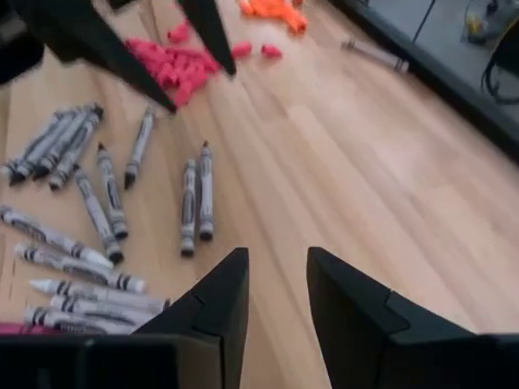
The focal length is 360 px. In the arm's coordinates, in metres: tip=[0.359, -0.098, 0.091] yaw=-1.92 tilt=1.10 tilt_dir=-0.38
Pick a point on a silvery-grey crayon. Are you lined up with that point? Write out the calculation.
Silvery-grey crayon: at (15, 219)
Where the gripper would land, going straight down: (258, 363)
Offset right in the image ≈ -0.152 m
Offset up in the image ≈ 0.080 m
Image right, in the arm's axes = (cos(yaw), sin(yaw)) = (cos(-1.92), sin(-1.92)) = (-0.342, -0.940)
Image up, in the arm's axes = (-sin(yaw), cos(yaw)) = (0.940, -0.342)
Move = offset right × image right + offset up × image up = -0.152 × (-0.342, -0.940) + 0.080 × (0.940, -0.342) = (0.127, 0.116) m
Goal = tip + move = (0.359, -0.098) + (0.127, 0.116) = (0.486, 0.018) m
Distance to move = √(0.127² + 0.116²) = 0.172 m
Lined up (within 0.02 m)? 0.172 ≥ 0.02, so no
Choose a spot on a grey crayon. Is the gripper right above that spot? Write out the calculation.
Grey crayon: at (117, 220)
Where the gripper would land, going straight down: (258, 363)
Offset right in the image ≈ -0.090 m
Offset up in the image ≈ 0.082 m
Image right, in the arm's axes = (cos(yaw), sin(yaw)) = (cos(-1.92), sin(-1.92)) = (-0.342, -0.940)
Image up, in the arm's axes = (-sin(yaw), cos(yaw)) = (0.940, -0.342)
Move = offset right × image right + offset up × image up = -0.090 × (-0.342, -0.940) + 0.082 × (0.940, -0.342) = (0.108, 0.057) m
Goal = tip + move = (0.359, -0.098) + (0.108, 0.057) = (0.467, -0.041) m
Distance to move = √(0.108² + 0.057²) = 0.122 m
Lined up (within 0.02 m)? 0.122 ≥ 0.02, so no
